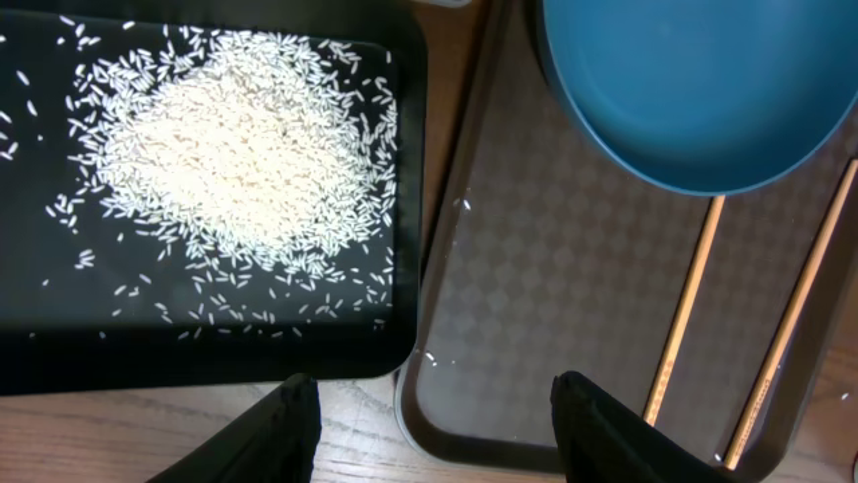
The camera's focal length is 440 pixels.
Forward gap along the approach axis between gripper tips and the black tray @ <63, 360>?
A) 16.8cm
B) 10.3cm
B
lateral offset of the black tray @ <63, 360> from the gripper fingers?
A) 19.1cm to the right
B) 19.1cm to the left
B
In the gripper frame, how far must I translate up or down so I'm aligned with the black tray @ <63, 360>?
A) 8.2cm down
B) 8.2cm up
A
